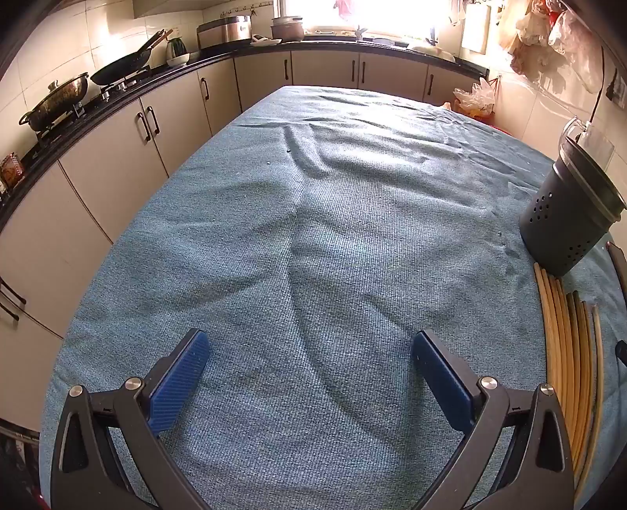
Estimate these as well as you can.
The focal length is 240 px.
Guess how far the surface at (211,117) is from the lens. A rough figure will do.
Roughly 1.04 metres.
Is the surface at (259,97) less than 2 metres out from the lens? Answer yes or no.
yes
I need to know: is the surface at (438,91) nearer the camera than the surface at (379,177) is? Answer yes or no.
no
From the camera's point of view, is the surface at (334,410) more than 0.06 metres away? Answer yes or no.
yes
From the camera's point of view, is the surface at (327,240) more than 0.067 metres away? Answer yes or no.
yes
